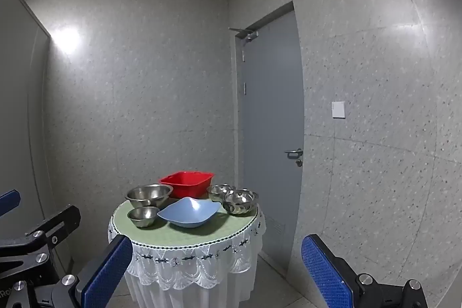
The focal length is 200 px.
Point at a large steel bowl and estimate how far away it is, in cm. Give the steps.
Location: (239, 201)
Opposite edges: (221, 202), (257, 202)
Size in pixels = 257 - 221 = 36 px
True size ≈ 12.3 cm
Distance from the camera = focal length × true size / size in pixels = 200 × 12.3 / 36 = 68.3 cm
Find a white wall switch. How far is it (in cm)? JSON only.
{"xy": [338, 106], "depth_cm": 89.3}
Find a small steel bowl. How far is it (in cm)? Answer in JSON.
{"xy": [143, 216], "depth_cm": 65.7}
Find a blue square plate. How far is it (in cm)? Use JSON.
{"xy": [189, 212], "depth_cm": 67.9}
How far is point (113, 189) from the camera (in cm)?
162.1
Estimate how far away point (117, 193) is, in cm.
164.1
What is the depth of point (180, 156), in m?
1.81
